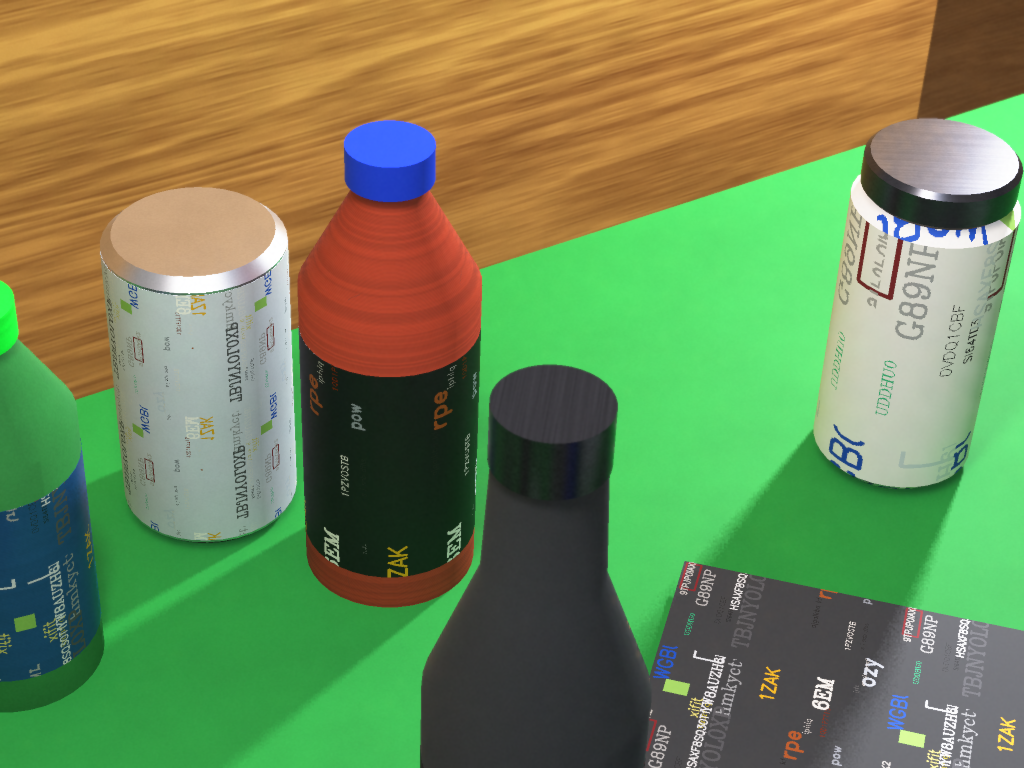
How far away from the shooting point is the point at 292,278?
102.7 cm

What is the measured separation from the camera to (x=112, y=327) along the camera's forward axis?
2.405 ft

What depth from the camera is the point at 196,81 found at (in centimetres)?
93.2

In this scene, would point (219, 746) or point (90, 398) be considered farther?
point (90, 398)

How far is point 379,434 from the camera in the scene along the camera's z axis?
70.5cm

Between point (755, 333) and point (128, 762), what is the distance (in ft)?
1.143

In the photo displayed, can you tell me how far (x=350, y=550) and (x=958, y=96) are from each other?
219.5 centimetres

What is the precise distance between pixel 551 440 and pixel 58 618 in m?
0.284

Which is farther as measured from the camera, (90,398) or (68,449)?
(90,398)

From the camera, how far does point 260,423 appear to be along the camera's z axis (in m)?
0.751

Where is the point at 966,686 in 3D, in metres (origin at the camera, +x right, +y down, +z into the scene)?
(0.159, 0.106, 0.719)

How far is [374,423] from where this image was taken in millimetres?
702

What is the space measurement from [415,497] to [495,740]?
0.221 metres

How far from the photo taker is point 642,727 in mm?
526

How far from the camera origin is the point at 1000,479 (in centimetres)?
82.6

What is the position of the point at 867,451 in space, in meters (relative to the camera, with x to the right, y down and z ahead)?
(0.139, 0.026, 0.804)

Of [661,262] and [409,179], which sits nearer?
[409,179]
